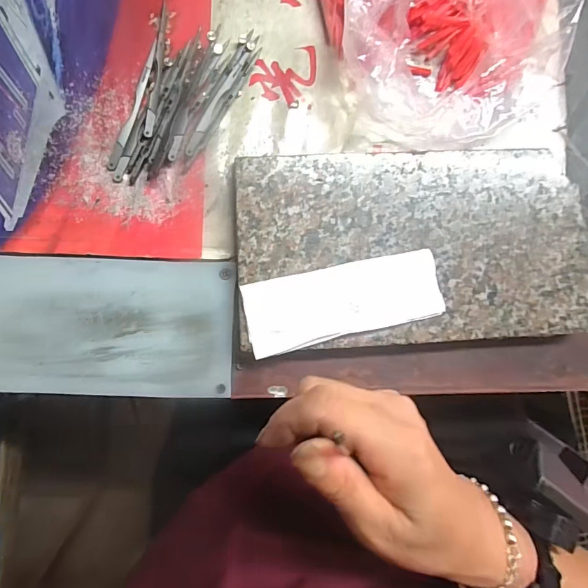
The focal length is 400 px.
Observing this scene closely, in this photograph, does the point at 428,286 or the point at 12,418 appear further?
the point at 12,418

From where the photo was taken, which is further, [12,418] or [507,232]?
[12,418]

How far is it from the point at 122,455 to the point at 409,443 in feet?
2.682

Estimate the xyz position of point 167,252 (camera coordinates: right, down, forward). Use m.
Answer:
(-0.093, -0.032, 0.280)

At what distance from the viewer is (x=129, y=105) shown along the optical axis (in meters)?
0.277

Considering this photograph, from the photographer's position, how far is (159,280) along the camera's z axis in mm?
276

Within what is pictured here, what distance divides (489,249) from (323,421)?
17.8 centimetres

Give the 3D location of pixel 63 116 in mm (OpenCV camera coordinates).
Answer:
(-171, -132, 267)

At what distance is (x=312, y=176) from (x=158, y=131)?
0.115m

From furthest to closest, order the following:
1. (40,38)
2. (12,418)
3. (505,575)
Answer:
1. (12,418)
2. (40,38)
3. (505,575)

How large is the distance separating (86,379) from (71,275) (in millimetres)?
73

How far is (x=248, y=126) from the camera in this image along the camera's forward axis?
29.1cm

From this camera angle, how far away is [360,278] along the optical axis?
0.910ft

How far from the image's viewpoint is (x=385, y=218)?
0.924 feet

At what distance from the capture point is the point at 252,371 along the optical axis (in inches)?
11.41

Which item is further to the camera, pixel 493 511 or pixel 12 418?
pixel 12 418

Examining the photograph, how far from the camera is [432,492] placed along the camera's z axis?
196mm

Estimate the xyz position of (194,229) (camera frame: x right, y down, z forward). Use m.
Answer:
(-0.075, -0.049, 0.283)

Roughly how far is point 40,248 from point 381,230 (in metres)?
0.241

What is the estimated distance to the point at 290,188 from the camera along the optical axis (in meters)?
0.272

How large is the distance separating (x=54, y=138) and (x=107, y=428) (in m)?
0.726

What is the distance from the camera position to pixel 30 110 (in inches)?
10.46

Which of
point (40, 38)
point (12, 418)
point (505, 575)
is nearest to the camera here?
point (505, 575)
